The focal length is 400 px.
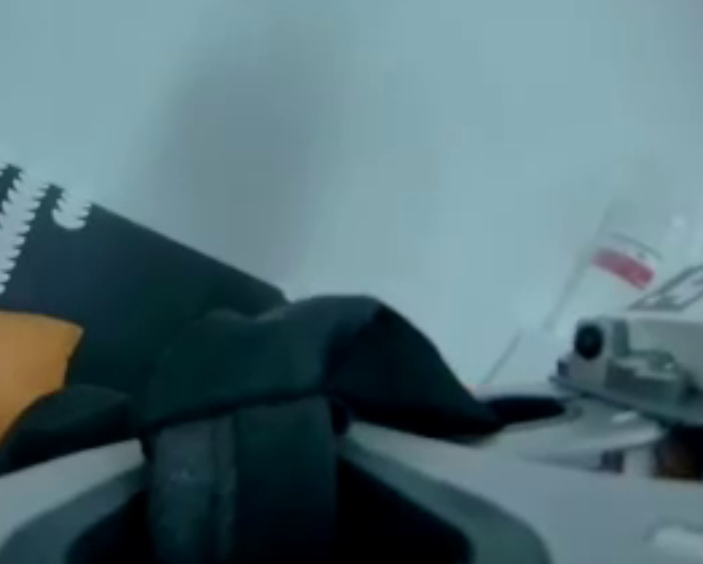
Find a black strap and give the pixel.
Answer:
(240,457)

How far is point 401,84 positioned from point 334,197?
0.237 metres

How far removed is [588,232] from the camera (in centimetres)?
119.0

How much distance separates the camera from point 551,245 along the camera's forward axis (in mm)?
1111

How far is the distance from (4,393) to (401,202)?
28.35 inches

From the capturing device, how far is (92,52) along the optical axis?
0.422 meters

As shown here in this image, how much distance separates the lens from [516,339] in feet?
4.010

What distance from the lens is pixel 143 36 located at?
1.472 ft

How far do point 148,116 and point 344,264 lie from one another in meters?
0.447

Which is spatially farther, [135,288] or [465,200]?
[465,200]

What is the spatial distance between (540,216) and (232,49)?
2.789ft

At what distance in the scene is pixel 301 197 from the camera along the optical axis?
0.681 metres

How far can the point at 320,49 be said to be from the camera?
586 mm

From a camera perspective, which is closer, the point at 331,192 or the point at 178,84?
the point at 178,84

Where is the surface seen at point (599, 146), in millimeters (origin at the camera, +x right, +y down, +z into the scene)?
(700, -349, 1057)

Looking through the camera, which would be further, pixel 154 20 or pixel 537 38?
pixel 537 38

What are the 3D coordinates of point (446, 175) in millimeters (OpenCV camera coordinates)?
(198, -211, 823)

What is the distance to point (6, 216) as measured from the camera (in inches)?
15.73
